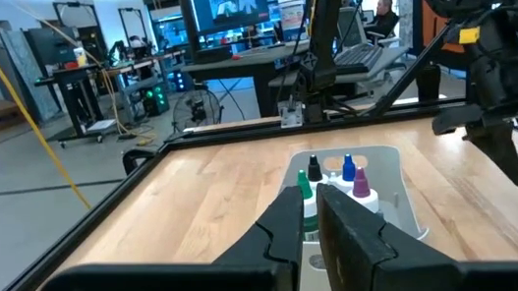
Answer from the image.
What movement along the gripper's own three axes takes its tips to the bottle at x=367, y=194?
Right 7.0 cm; down 9.0 cm; forward 15.4 cm.
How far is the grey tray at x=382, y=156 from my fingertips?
33.1 cm.
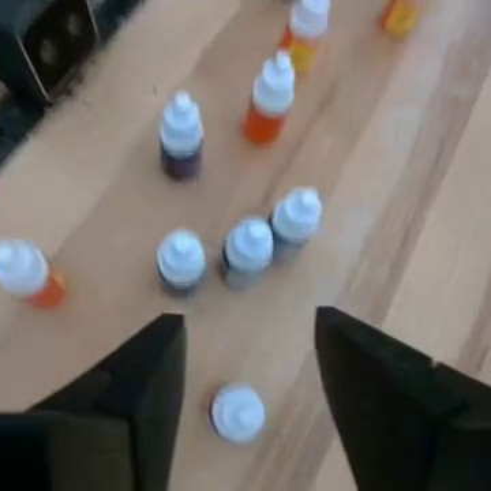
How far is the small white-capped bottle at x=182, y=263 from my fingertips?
5.3 cm.
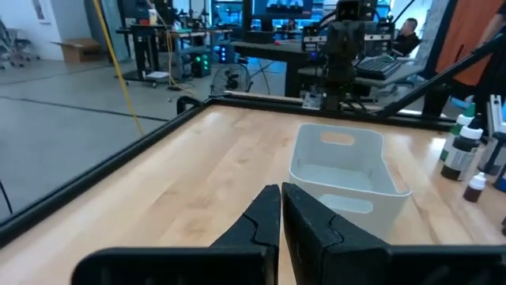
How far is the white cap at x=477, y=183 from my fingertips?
44.5 cm.
